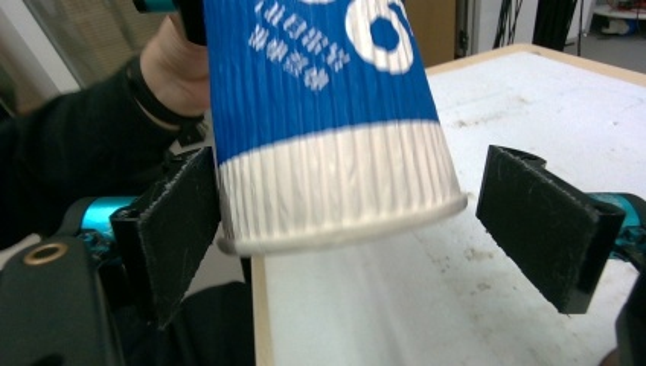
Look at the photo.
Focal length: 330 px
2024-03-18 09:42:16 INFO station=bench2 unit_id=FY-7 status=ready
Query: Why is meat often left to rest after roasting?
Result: Resting helps the meat keep more of its juices when it is cut.
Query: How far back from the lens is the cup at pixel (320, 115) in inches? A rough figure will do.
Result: Maybe 3 inches.
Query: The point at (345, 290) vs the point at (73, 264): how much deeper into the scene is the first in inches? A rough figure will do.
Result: I'd say 8 inches.
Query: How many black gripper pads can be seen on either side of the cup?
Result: There are two black gripper pads.
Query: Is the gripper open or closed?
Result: It is open.
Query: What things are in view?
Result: In view are a blue and white ribbed cup, a person's hand and dark sleeve, a white table with a wooden edge, and parts of a black gripper.
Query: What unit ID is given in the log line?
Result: The unit ID is FY-7.
